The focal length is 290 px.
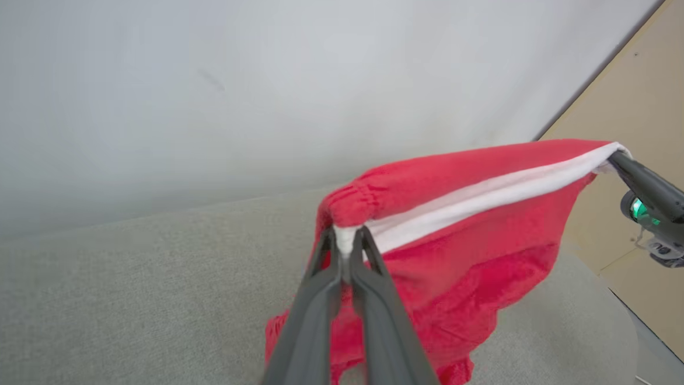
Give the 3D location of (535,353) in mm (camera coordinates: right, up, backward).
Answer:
(230, -192, -336)

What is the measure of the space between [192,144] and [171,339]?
0.997 feet

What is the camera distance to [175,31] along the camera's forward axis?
0.32 m

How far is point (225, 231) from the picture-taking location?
0.33m

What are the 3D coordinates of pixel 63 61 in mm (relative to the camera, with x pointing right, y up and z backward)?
(-309, 146, -296)

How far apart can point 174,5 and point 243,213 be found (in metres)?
0.25

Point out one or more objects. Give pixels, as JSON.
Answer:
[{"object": "tan floor", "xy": [653, 94]}]

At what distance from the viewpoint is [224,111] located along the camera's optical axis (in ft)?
1.39

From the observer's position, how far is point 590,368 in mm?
353

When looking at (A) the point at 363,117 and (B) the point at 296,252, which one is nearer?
(B) the point at 296,252

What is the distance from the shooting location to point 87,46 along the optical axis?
0.974ft

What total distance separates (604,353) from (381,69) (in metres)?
0.53

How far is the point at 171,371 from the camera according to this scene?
0.699 feet

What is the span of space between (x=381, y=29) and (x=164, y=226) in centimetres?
40.4

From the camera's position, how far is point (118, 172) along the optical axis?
42.0 cm

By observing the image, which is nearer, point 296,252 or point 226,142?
point 296,252

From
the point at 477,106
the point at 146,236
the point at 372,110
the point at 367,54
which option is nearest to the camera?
the point at 146,236

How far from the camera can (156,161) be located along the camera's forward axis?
436 mm
